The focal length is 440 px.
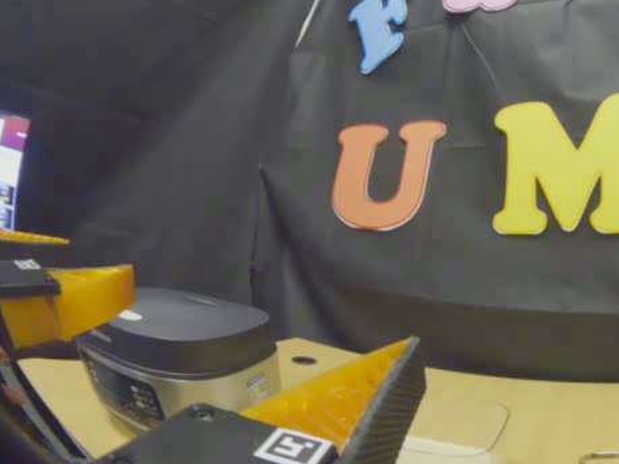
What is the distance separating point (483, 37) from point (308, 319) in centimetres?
95.1

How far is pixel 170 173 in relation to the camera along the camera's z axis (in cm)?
121.9

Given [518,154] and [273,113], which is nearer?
[518,154]

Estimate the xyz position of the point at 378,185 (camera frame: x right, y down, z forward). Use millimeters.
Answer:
(169, -130, 1074)

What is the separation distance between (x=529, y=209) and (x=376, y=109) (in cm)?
54.6

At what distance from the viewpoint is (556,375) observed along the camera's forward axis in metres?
0.706

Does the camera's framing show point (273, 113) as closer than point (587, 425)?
No

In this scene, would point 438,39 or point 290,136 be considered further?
point 290,136

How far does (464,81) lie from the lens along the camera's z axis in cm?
91.9

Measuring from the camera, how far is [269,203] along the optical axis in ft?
4.509

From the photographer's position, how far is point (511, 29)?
0.826 m

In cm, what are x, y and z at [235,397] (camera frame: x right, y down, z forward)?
(-10.5, 20.4, 46.8)

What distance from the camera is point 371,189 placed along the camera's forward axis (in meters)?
1.090

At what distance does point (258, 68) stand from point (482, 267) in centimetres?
99.1

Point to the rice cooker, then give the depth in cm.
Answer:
(178, 356), 43.2 cm

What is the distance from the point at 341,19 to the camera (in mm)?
1332

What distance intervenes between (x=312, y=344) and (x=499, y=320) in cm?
55.2

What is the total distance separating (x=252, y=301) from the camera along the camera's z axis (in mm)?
1385
